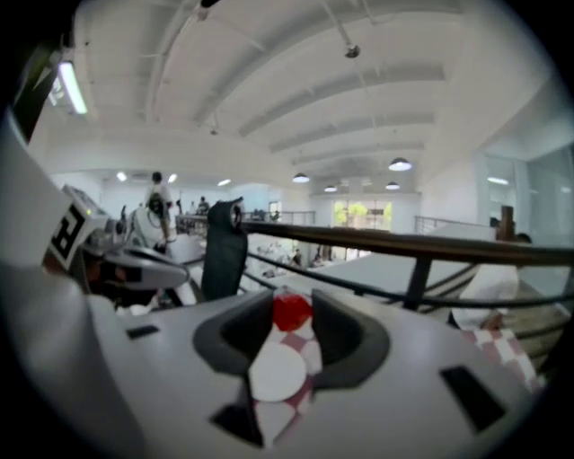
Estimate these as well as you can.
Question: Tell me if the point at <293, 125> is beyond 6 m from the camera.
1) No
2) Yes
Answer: 1)

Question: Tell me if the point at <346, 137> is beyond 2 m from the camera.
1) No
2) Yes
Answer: 2)

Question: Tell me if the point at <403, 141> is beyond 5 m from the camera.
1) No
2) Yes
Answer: 1)

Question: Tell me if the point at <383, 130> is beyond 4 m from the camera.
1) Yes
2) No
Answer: 2)

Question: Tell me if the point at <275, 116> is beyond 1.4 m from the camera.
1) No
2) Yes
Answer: 2)

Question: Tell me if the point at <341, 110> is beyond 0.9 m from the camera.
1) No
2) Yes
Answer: 2)

